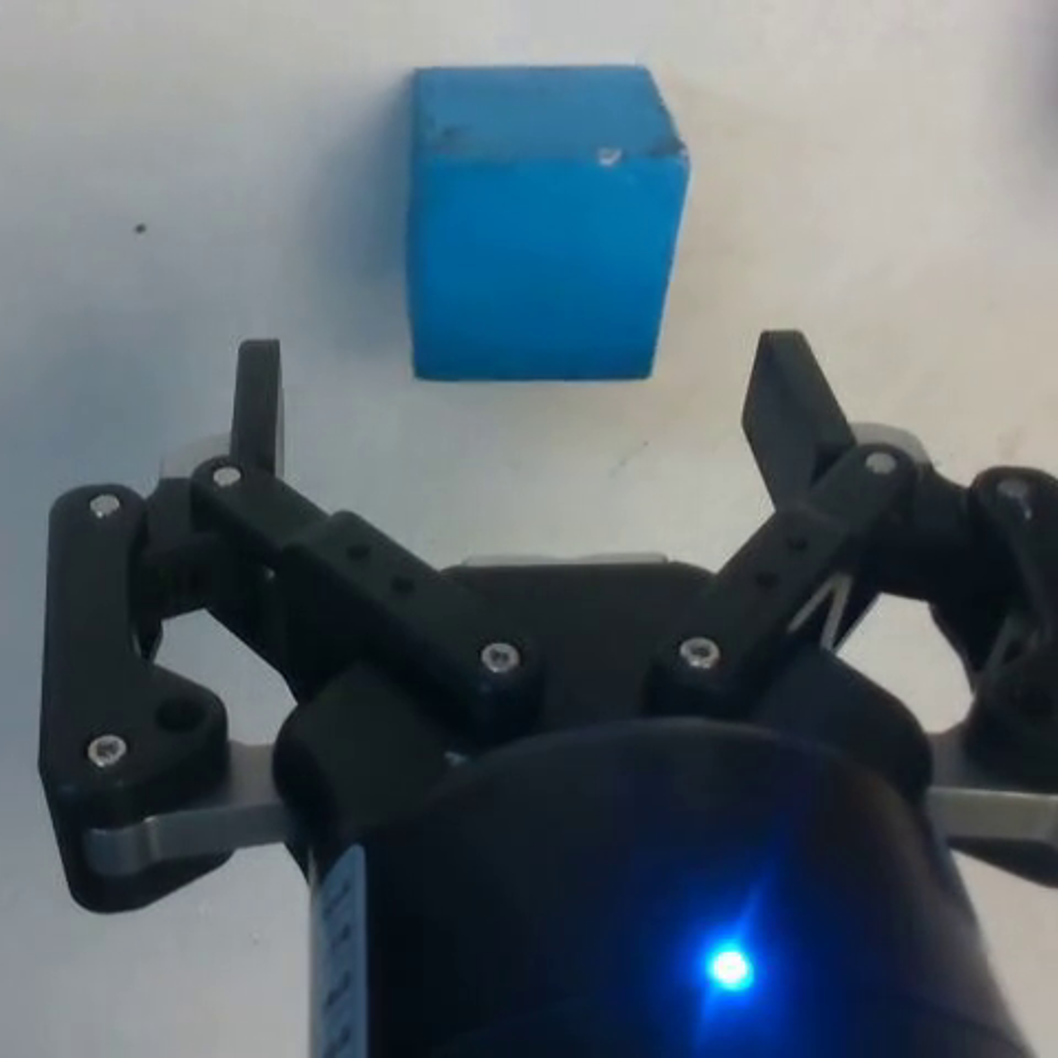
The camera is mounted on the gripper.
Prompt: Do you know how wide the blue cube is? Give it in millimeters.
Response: 52

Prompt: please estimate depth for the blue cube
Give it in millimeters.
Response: 257

